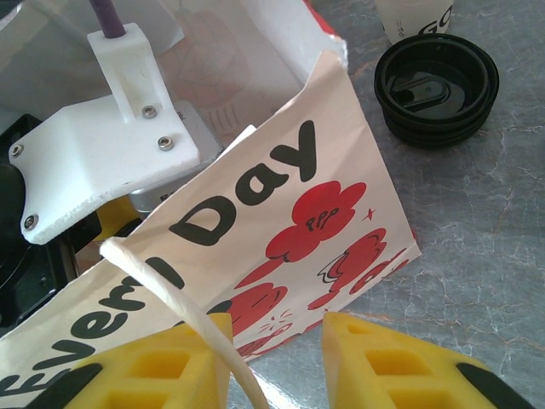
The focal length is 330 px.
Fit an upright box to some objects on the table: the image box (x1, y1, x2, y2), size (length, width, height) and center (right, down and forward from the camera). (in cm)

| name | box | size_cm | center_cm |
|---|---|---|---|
| black plastic cup lid | [375, 34, 499, 148] | [8.6, 8.4, 7.4] | [13.9, -9.1, 28.1] |

